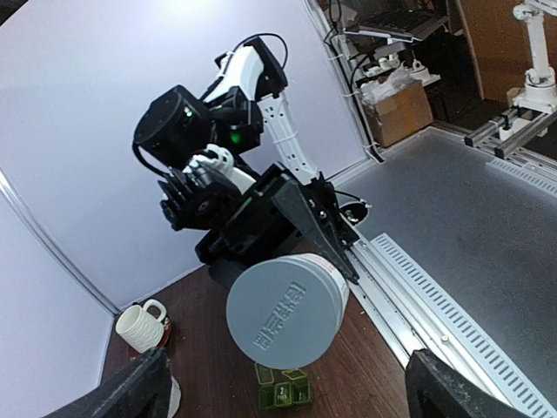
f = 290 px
[request] Camera distance of the point at [357, 53]?
a: 71.5 cm
b: 132.8 cm
[reply] a: 71.5 cm
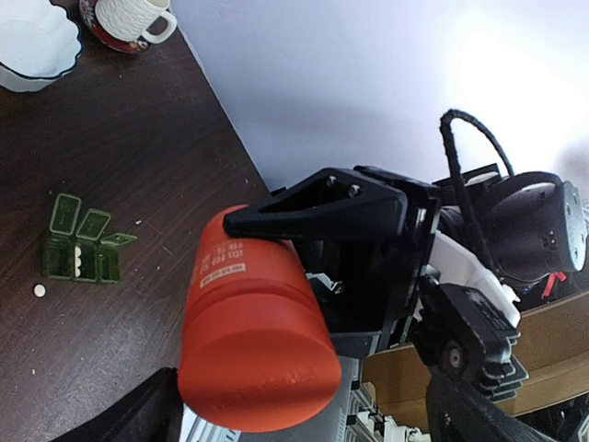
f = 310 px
[request] Camera distance of the point at [196, 330]?
a: 29.8 cm
b: 8.5 cm
c: 15.9 cm
d: 55.9 cm
[reply] b: 8.5 cm
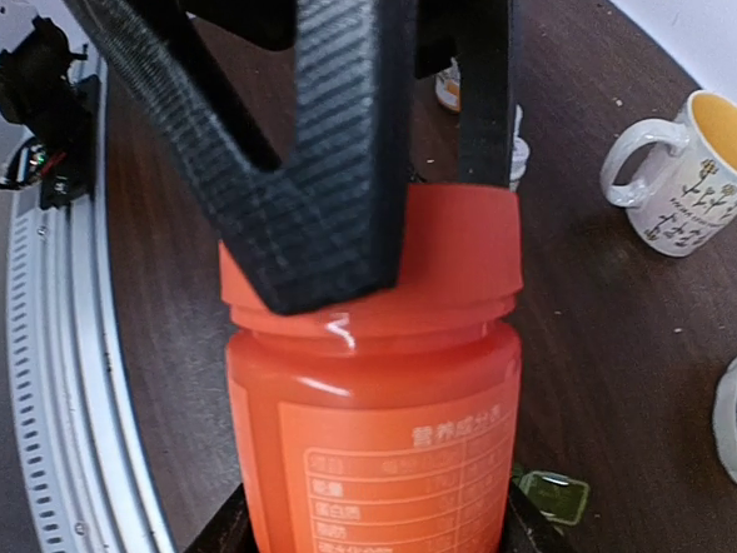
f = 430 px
[request] Camera distance of the point at [498, 71]?
a: 8.6 cm
b: 5.3 cm
[reply] a: 8.6 cm
